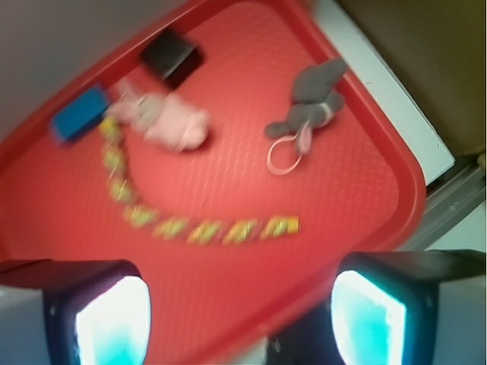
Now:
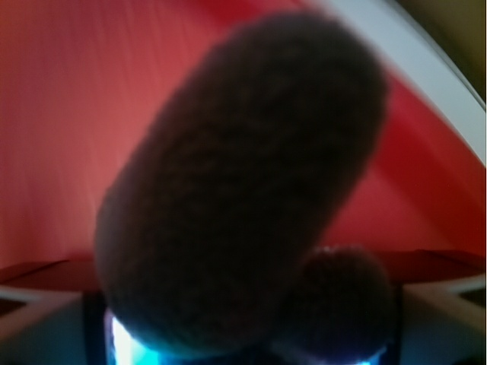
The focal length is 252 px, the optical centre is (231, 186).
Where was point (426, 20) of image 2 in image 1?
[386, 54]
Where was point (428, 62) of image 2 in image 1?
[384, 70]
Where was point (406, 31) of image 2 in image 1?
[378, 57]
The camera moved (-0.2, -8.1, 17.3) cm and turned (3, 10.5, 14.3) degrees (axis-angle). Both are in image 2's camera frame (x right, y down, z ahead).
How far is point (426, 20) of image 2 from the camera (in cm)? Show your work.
Same point in image 1: (386, 54)
Lens distortion: too large to triangulate
Depth by eye ≈ 8.4 cm
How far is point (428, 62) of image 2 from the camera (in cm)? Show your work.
Same point in image 1: (384, 70)
Lens distortion: too large to triangulate
Depth by eye ≈ 8.9 cm
